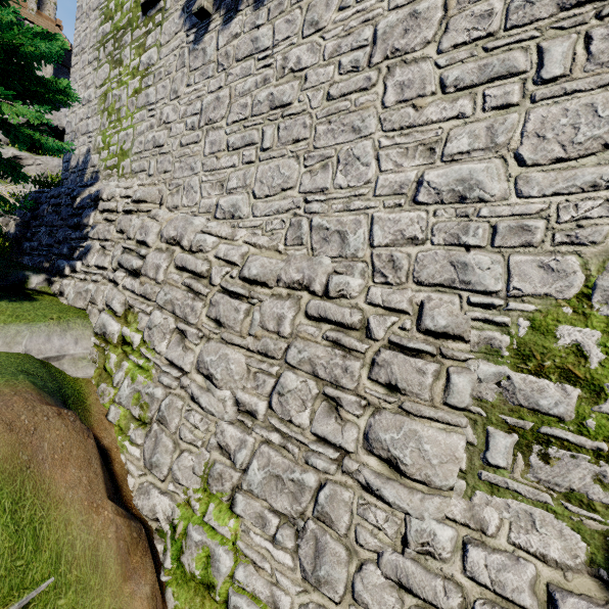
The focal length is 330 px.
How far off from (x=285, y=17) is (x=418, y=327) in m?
5.02

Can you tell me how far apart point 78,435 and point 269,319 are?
2.77 meters

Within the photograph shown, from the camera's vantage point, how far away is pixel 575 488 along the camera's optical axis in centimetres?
271

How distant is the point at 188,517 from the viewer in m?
4.33

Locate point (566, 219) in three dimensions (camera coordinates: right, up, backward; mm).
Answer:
(2237, 727, -2840)

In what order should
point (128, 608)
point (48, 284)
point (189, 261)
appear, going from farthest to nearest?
point (48, 284) → point (189, 261) → point (128, 608)

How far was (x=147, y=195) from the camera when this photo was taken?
264 inches

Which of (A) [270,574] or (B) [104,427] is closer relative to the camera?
(A) [270,574]

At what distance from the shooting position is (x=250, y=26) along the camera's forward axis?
213 inches

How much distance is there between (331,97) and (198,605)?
662 centimetres

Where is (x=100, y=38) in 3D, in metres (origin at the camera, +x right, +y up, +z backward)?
(-5.77, 7.52, -9.22)

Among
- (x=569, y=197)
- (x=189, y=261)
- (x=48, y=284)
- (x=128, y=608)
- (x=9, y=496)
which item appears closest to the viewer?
(x=569, y=197)

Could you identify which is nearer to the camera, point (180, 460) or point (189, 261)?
point (180, 460)

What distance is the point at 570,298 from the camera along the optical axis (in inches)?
110

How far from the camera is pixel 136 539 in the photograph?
158 inches

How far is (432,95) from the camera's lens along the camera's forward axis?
358 centimetres

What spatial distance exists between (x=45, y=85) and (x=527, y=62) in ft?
24.2

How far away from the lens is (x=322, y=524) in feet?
11.5

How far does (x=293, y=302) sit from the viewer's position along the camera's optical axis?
4.24 meters

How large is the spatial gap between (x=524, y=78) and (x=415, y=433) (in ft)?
11.5

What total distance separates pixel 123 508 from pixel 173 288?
314 centimetres

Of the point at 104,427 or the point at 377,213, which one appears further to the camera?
the point at 104,427

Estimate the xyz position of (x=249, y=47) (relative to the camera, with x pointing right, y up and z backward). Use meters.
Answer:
(-0.90, 4.21, -5.40)
